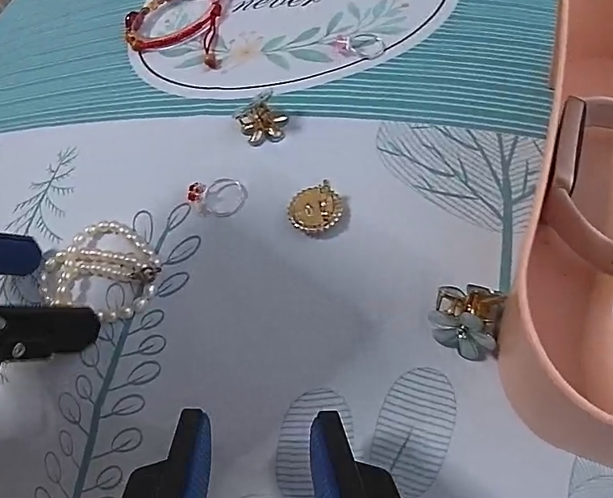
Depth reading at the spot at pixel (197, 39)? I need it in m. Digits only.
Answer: 0.260
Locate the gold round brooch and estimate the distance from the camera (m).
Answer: (317, 214), 0.176 m
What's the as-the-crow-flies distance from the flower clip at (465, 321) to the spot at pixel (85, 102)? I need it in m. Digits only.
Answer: 0.235
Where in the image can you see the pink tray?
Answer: (544, 269)
